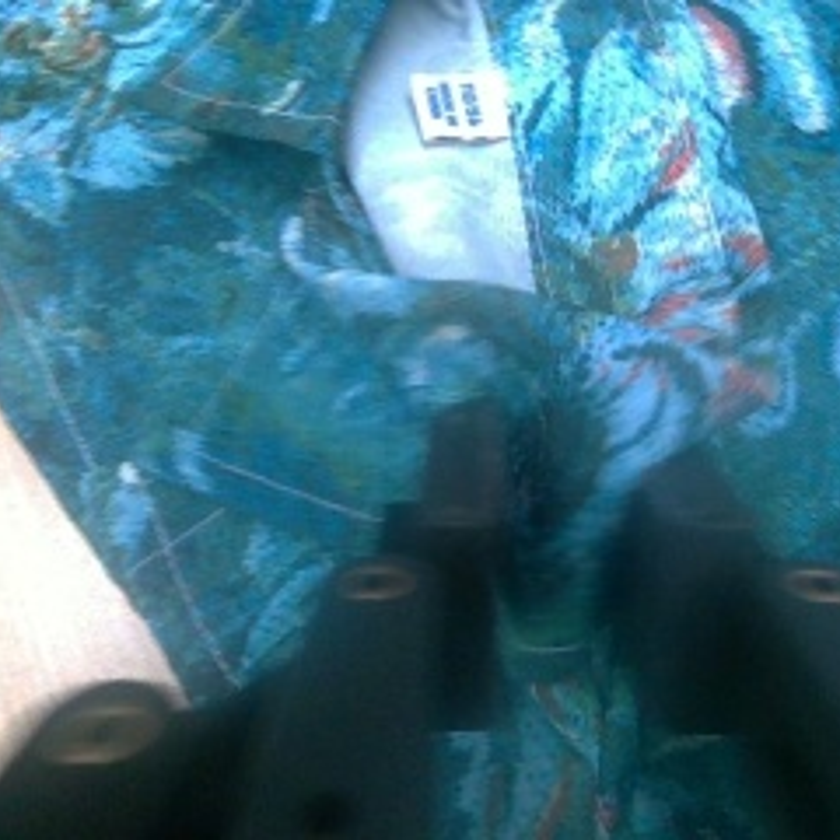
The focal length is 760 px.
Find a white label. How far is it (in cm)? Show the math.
Pixel: (456, 96)
Endpoints: (419, 108), (506, 104)
Apparent span = √((506 - 419)² + (108 - 104)²) = 87 px
Physical span ≈ 1.3 cm
Depth = focal length · physical span / apparent span = 760 · 1.3 / 87 = 11.4 cm
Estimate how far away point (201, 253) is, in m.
0.118
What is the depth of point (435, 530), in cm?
7.6
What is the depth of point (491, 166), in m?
0.108
